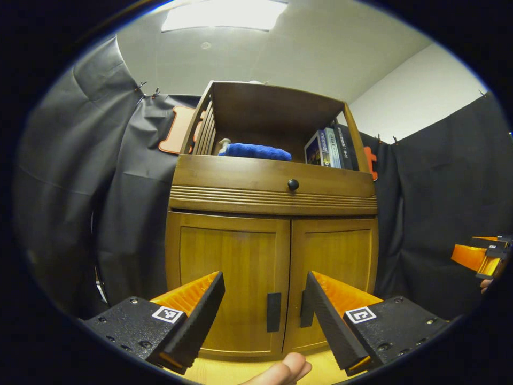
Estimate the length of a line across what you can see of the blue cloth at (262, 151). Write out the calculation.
Physical span ≈ 16.5 cm
Edge pixels: (226, 149), (290, 154)
Span in the image = √((290 - 226)² + (154 - 149)²) = 64 px
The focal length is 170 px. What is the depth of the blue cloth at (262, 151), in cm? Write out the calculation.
Distance = focal length × physical span / span in the image = 170 × 16.5 / 64 = 43.8 cm
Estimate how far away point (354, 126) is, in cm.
53.9
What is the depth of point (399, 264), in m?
0.838
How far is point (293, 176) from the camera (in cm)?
38.7
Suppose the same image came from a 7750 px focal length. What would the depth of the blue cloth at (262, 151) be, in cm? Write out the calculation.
Distance = focal length × physical span / span in the image = 7750 × 16.5 / 64 = 1998.0 cm
